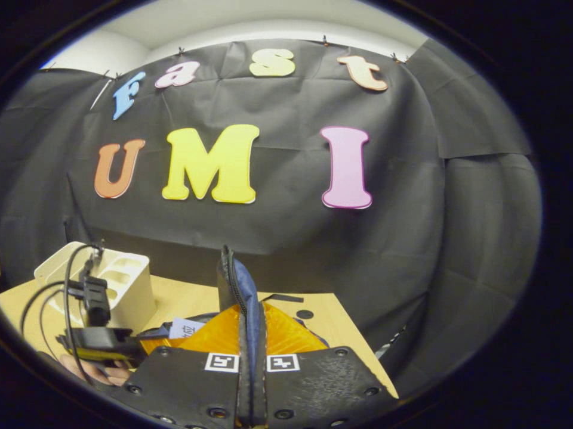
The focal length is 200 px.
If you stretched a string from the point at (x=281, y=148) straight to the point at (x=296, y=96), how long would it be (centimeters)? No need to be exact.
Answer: Roughly 27 cm.
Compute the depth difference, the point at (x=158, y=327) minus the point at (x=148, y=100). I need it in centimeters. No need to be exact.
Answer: Roughly -25 cm.
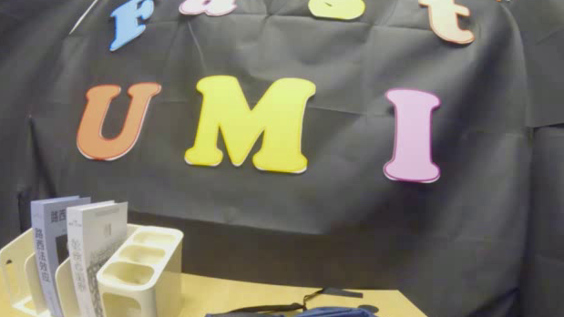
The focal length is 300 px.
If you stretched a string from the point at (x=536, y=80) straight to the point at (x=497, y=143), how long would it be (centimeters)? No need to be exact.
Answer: Roughly 30 cm.
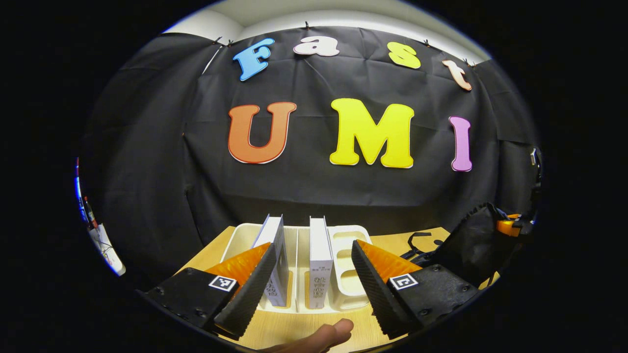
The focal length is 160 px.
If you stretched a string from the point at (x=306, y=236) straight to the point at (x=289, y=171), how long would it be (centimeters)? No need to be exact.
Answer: Roughly 29 cm.
